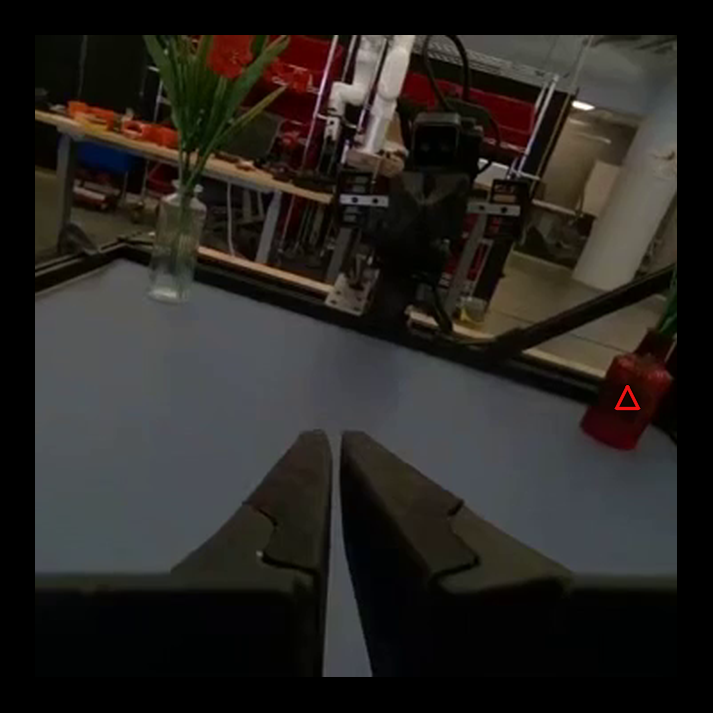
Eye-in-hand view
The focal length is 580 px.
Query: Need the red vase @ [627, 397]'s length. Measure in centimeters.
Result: 10.7 cm
